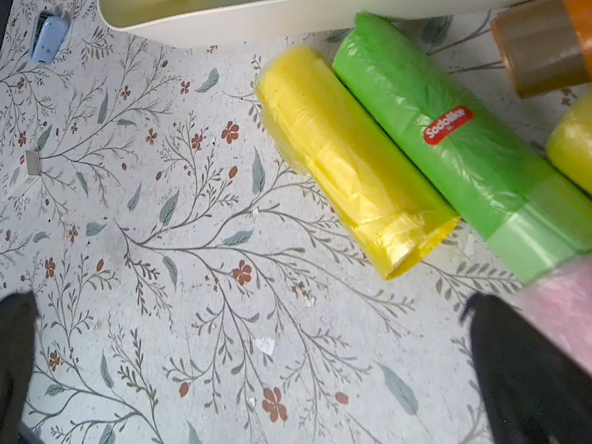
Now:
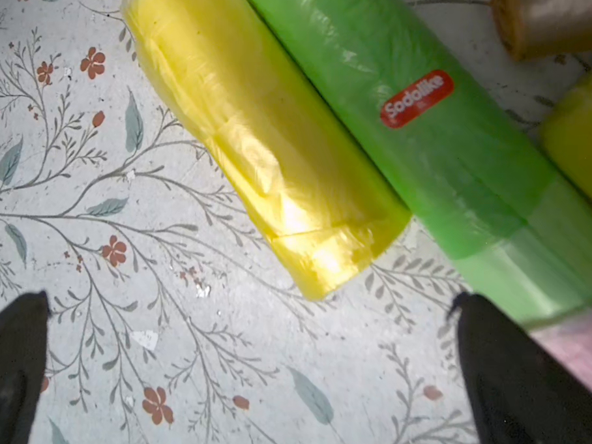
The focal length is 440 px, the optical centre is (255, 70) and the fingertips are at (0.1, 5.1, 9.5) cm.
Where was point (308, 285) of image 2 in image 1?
[381, 262]
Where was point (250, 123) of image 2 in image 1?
[337, 149]
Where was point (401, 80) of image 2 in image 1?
[435, 112]
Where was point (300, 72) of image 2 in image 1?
[370, 117]
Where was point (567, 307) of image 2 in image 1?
[563, 258]
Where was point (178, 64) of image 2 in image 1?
[289, 115]
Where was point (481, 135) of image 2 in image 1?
[493, 145]
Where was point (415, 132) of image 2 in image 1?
[447, 146]
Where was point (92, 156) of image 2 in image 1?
[228, 199]
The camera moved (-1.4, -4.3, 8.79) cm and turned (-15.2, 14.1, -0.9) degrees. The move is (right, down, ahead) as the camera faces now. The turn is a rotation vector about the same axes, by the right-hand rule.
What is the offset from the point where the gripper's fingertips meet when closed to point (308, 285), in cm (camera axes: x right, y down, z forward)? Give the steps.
Match in image 1: (381, 262)
Lens distortion: small
Without the rotation = (381, 262) rotated by (15.2, -14.1, 0.9) degrees = (262, 131)
Parallax in y = 131 - 285 = -154 px
Pixels from centre = 131 - 70 = 61 px
Depth = (focal length * move down - pixels from centre * move ahead) / parallax = (440 * (-4.3) - 61 * 8.79) / (-154) = (-1892 - 536.19) / (-154) = -2428.19 / (-154) = 15.8 cm
Right of the camera: about 1.9 cm
Down from the camera: about 7.2 cm
From the fingertips = (right, down, depth) - fingertips = (1.9, 7.2, 15.8) - (0.1, 5.1, 9.5) = (1.8, 2.1, 6.3) cm
Between the fingers? no
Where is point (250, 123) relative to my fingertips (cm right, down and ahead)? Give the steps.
Match in image 1: (337, 149)
Lens distortion: small
Without the rotation = (337, 149) rotated by (15.2, -14.1, 0.9) degrees = (227, 31)
Parallax in y = 31 - 123 = -92 px
Pixels from centre = 31 - 70 = -39 px
Depth = (focal length * move down - pixels from centre * move ahead) / parallax = (440 * (-4.3) - (-39) * 8.79) / (-92) = (-1892 - (-342.81)) / (-92) = -1549.19 / (-92) = 16.8 cm
Right of the camera = (x - centre x) * depth / focal length = (250 - 255) * 16.8 / 440 = -0.2 cm
Down from the camera = (y - centre y) * depth / focal length = (123 - 70) * 16.8 / 440 = 2.0 cm
From the fingertips = (right, down, depth) - fingertips = (-0.2, 2.0, 16.8) - (0.1, 5.1, 9.5) = (-0.3, -3.1, 7.3) cm
Between the fingers? no
